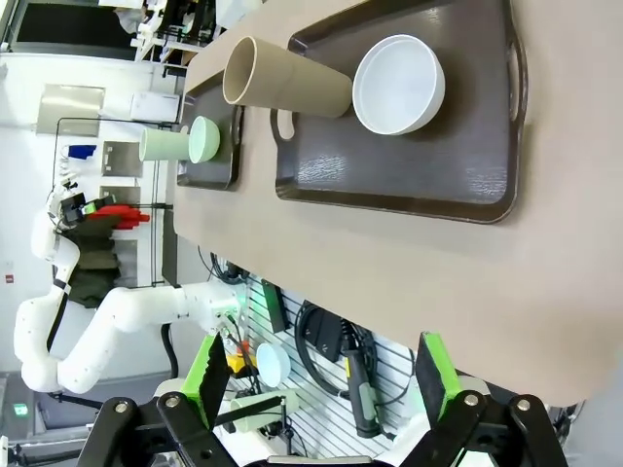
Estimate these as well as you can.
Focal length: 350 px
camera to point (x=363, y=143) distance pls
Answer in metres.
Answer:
Point (x=363, y=143) sits about 0.452m away.
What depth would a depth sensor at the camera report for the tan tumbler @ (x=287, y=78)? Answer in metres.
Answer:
Looks like 0.383m.
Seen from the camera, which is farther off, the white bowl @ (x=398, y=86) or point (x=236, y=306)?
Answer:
Point (x=236, y=306) lies farther out.
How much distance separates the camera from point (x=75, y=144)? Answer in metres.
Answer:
About 3.431m from the camera.
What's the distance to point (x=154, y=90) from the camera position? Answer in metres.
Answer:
3.877m.
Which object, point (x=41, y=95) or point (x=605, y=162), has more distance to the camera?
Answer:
Point (x=41, y=95) is deeper.
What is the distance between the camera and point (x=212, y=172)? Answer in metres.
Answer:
Maybe 0.844m.
